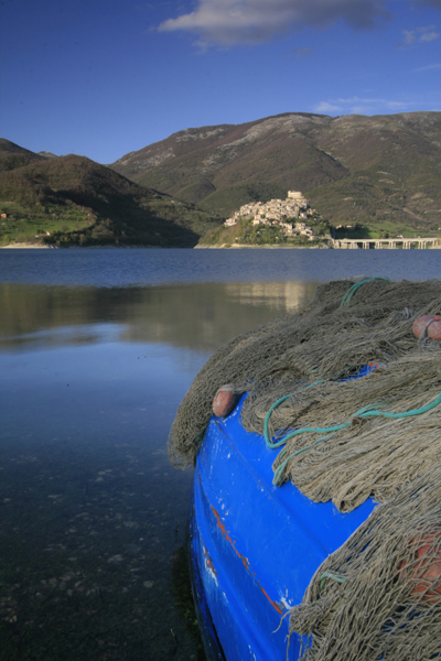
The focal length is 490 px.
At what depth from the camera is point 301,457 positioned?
2.15 m

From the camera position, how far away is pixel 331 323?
3.53 metres

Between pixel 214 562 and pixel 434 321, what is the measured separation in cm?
182

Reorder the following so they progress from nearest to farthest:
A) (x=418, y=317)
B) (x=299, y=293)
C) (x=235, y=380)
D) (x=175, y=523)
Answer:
(x=418, y=317) → (x=235, y=380) → (x=175, y=523) → (x=299, y=293)

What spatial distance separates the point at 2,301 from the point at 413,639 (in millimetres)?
18404

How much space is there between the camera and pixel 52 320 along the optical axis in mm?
13133

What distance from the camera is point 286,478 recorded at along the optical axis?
7.20ft

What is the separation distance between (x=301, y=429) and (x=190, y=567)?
6.28 feet

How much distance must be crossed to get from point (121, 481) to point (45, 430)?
1.55 m

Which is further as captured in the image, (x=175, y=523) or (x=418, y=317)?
(x=175, y=523)

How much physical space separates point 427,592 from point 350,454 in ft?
2.17

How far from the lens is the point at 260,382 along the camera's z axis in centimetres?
301

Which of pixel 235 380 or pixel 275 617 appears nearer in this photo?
pixel 275 617

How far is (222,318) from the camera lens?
12.9 m

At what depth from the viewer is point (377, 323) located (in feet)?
11.2

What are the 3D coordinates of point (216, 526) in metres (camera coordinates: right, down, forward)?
(-0.02, 1.10, 2.74)

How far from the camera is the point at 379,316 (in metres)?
3.52

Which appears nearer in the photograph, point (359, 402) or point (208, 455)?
point (359, 402)

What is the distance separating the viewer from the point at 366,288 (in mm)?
4164

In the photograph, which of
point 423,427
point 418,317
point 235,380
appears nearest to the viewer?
point 423,427

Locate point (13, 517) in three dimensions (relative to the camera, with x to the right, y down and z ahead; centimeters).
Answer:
(-171, 154, 402)

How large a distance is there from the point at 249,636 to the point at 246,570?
0.89 ft

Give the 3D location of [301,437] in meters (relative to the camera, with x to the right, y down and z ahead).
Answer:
(0.37, 0.50, 2.26)
